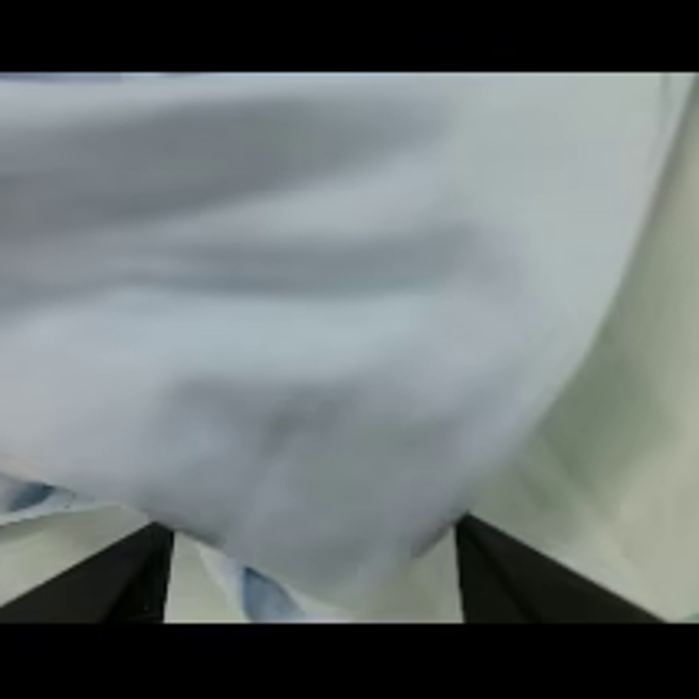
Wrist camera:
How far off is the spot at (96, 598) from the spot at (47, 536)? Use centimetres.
approx 12.5 cm
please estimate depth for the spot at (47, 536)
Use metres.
0.249 m from the camera.
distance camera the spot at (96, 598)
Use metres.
It's 0.138 m away.
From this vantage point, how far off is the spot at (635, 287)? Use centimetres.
18.8 cm.
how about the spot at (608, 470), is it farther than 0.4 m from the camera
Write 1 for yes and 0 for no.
0
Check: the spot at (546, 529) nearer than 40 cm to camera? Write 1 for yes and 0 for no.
1
